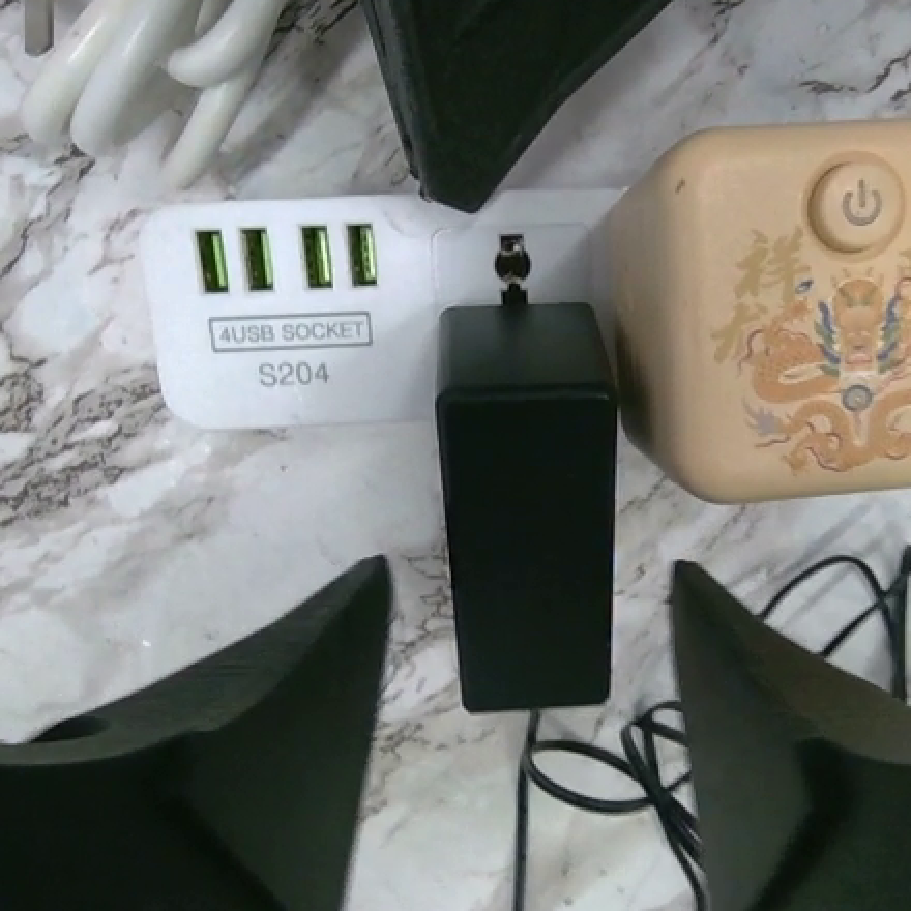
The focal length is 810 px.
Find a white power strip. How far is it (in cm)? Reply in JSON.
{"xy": [295, 309], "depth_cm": 17.3}
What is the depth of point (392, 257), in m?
0.172
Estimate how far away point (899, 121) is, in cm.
11.7
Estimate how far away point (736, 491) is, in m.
0.125
